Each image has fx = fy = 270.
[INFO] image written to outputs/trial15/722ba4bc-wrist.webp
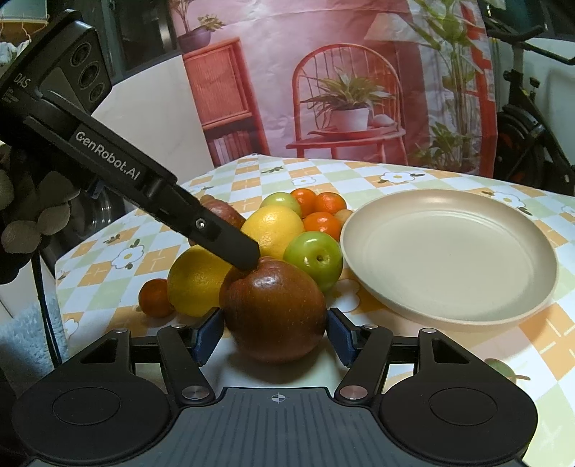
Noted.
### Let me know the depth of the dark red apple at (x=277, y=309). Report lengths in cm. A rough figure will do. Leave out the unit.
12

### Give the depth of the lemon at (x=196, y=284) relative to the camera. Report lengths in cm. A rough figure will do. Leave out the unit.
18

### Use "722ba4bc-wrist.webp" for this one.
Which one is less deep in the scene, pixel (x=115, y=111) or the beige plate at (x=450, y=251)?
beige plate at (x=450, y=251)

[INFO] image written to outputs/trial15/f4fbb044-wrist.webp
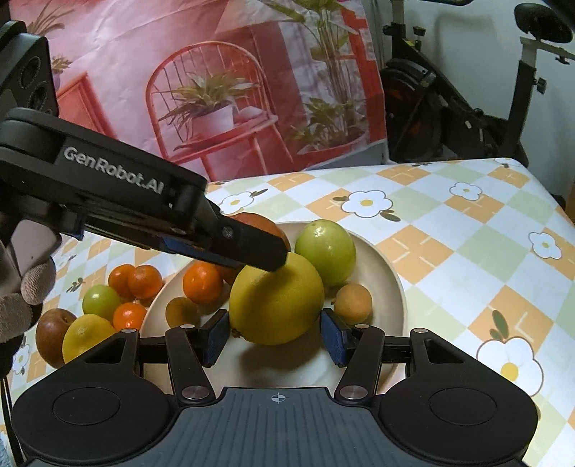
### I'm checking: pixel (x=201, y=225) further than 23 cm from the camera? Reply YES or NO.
NO

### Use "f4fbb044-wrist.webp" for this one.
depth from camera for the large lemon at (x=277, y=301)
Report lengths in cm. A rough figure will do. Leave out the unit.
13

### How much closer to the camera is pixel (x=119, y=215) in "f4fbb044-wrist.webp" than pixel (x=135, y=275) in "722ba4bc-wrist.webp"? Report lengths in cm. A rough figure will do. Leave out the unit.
21

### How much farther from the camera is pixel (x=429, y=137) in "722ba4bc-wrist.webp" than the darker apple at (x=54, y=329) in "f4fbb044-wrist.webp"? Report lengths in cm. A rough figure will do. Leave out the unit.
68

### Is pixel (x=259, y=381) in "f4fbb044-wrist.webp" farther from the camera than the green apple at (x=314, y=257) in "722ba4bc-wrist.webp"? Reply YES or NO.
NO

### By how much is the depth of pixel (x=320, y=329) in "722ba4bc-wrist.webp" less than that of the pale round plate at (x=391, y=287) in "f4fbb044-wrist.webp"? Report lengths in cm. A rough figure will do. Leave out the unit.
3

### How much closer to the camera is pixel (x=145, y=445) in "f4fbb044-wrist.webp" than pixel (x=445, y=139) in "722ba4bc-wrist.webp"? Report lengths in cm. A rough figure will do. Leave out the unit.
83

